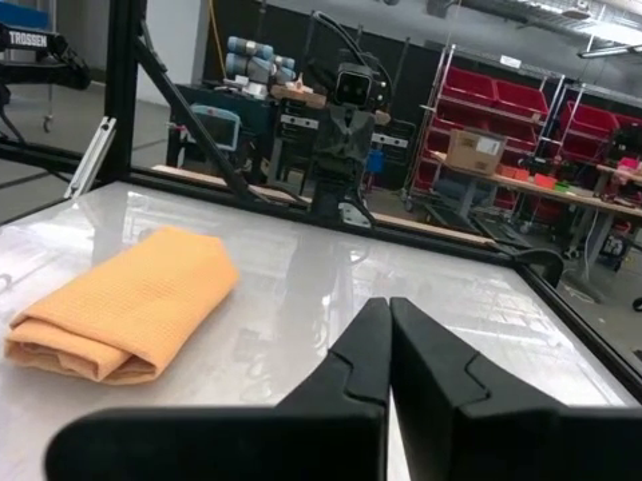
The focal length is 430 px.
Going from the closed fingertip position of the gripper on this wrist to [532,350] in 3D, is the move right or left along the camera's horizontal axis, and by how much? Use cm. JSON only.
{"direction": "right", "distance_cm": 23.7}

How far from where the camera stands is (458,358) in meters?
0.071

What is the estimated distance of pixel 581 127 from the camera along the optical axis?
364.8 centimetres

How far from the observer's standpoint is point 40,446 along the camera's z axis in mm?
261

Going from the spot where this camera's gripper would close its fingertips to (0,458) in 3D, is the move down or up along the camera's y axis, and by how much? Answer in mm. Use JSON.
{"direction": "down", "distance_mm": 103}

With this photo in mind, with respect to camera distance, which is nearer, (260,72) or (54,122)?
(260,72)

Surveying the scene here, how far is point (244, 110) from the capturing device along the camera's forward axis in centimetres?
256.6

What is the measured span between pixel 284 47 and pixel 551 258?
4128 millimetres

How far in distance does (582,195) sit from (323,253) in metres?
2.922

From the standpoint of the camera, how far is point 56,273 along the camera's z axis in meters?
0.441

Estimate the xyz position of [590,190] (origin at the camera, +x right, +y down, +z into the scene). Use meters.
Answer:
(2.225, -0.414, 3.418)

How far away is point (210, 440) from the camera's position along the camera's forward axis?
3.5 cm

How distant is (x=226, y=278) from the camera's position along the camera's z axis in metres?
0.455

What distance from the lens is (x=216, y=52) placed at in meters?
4.393

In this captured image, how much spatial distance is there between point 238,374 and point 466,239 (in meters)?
0.595

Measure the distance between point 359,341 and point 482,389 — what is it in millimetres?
24

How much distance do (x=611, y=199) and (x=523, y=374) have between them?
3.284m

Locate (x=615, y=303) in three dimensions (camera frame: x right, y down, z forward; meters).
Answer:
(2.188, 0.472, 3.052)

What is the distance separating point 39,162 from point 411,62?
13.150 ft

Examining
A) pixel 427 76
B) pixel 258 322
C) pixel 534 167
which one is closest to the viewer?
pixel 258 322

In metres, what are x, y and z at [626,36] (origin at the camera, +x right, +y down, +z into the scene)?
(3.009, -2.010, 4.045)

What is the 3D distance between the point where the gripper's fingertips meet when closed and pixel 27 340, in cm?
28.3

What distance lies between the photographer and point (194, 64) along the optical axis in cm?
439.7

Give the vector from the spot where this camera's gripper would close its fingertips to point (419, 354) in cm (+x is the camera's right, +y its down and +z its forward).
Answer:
(0.0, 0.1, -3.4)

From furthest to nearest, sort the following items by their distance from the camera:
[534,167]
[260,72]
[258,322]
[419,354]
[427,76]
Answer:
[427,76]
[534,167]
[260,72]
[258,322]
[419,354]

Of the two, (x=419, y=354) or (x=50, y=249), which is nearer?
(x=419, y=354)

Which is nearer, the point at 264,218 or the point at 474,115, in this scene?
the point at 264,218
